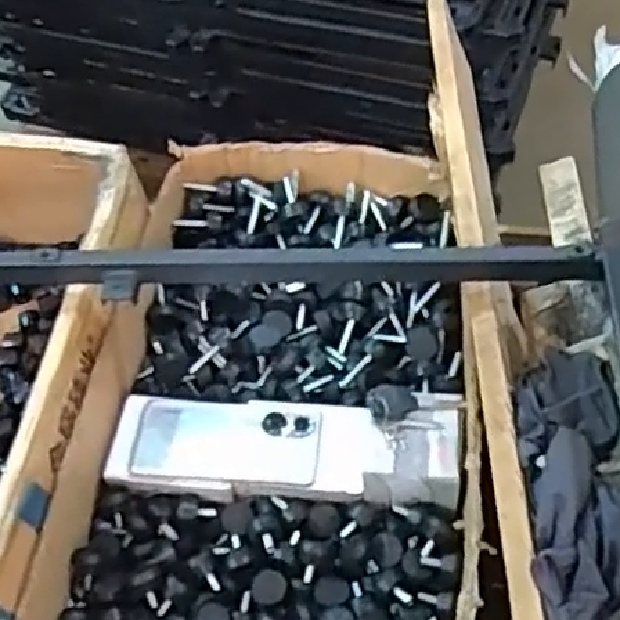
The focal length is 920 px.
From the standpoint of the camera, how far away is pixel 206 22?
1.583 metres

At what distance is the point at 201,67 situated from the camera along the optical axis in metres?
1.672

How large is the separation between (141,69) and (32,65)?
0.268 m

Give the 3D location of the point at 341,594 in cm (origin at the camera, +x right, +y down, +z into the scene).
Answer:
(2.6, 23.2, 75.2)

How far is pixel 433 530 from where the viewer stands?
74.7 cm

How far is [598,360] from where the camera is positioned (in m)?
0.729

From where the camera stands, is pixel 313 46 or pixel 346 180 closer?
pixel 346 180

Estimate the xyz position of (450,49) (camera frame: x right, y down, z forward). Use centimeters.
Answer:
(15.0, -27.8, 97.0)

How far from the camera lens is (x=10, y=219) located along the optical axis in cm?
101.4

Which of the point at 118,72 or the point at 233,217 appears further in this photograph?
the point at 118,72

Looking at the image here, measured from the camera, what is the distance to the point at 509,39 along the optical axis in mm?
1394

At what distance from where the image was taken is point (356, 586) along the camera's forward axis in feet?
2.493

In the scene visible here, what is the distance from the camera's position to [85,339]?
80.9 cm

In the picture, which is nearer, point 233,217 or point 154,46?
point 233,217

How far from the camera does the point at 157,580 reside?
29.79 inches

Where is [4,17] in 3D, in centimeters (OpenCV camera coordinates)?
(-59.1, -56.8, 180.2)

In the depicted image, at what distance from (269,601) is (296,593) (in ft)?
0.077

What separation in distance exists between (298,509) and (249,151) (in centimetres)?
37.9

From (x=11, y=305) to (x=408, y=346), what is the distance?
437 mm

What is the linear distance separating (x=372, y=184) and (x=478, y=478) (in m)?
0.361

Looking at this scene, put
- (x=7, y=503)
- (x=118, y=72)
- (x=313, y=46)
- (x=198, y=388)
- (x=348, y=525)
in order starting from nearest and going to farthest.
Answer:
1. (x=7, y=503)
2. (x=348, y=525)
3. (x=198, y=388)
4. (x=313, y=46)
5. (x=118, y=72)

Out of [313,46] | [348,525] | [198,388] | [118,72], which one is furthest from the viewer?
[118,72]

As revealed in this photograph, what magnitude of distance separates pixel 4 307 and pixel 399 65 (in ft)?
2.617
